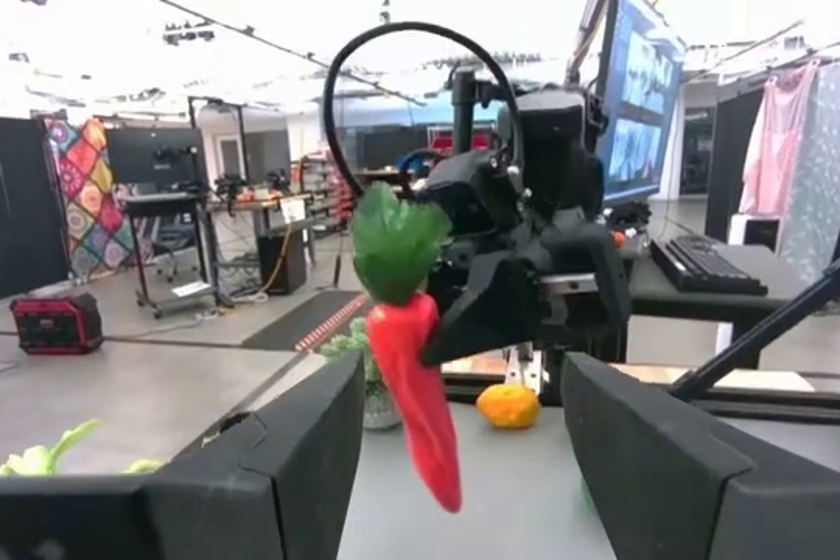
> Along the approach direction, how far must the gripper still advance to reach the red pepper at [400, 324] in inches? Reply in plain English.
The forward offset of the red pepper at [400, 324] from the gripper's fingertips along the gripper's pointing direction is 5.5 inches.
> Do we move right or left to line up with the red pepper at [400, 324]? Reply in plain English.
From the hand's current position, the red pepper at [400, 324] is to the left.
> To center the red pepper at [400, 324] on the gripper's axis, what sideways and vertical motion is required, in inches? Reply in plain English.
The sideways and vertical offset from the gripper's axis to the red pepper at [400, 324] is 0.8 inches to the left and 2.0 inches down.
